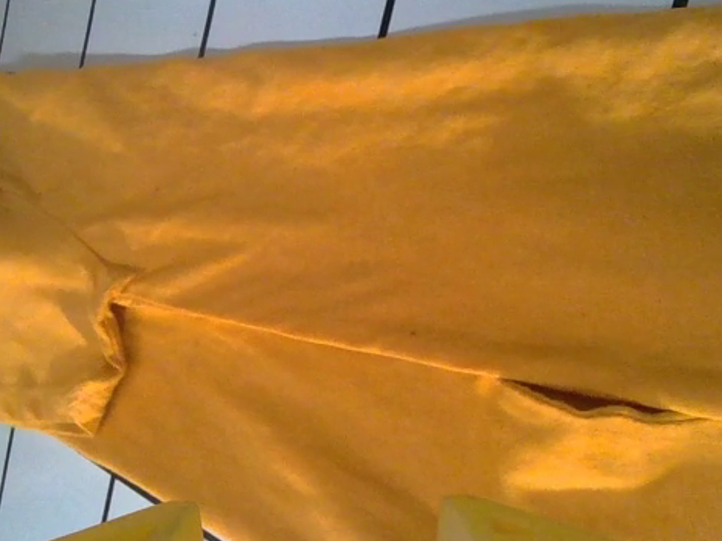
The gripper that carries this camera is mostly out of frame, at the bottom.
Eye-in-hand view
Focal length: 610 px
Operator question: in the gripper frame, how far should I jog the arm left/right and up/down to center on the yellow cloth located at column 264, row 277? To line the gripper up with the yellow cloth located at column 264, row 277 in its own frame, it should move 0.8 inches left and 1.1 inches down.
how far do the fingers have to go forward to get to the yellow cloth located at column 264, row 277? In the gripper's forward direction, the gap from the tips to the yellow cloth located at column 264, row 277 measures 6.3 inches.
